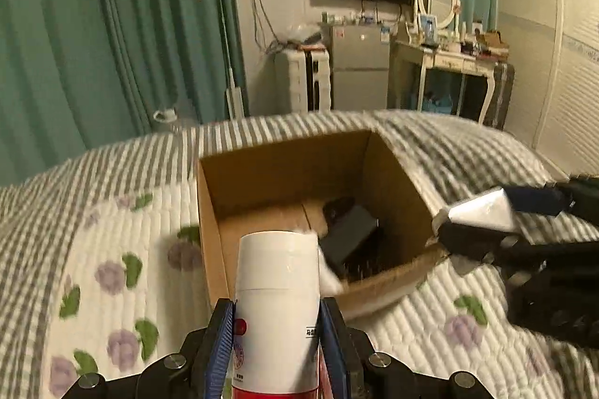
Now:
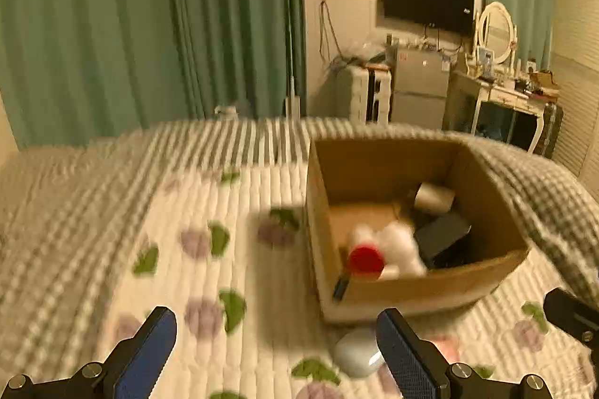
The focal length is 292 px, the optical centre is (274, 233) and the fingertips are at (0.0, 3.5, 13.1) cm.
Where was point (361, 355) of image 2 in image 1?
[262, 369]
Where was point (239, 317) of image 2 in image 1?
[153, 345]
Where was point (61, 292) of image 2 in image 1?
[9, 340]
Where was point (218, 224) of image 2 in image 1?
[131, 254]
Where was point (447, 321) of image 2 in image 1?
[367, 326]
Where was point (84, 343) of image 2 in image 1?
[30, 385]
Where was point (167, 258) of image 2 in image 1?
[87, 296]
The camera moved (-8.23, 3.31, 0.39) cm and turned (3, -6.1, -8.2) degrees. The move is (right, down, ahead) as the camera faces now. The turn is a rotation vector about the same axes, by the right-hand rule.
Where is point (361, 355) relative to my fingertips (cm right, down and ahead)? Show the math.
Same point in image 1: (262, 369)
Lens distortion: too large to triangulate
Estimated depth ~ 25.0 cm
Right of the camera ~ 8.3 cm
Down from the camera ~ 11.5 cm
From the fingertips = (right, down, depth) - fingertips = (8.3, 11.5, 25.0) - (0.0, 3.5, 13.1) = (8.3, 8.0, 11.9) cm
Would closing now pinch that exact spot? no
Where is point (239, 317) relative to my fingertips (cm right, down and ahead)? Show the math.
Same point in image 1: (153, 345)
Lens distortion: too large to triangulate
Estimated depth ~ 28.0 cm
Right of the camera ~ -3.4 cm
Down from the camera ~ 8.4 cm
From the fingertips = (right, down, depth) - fingertips = (-3.4, 8.4, 28.0) - (0.0, 3.5, 13.1) = (-3.4, 4.9, 14.9) cm
Would closing now pinch that exact spot? no
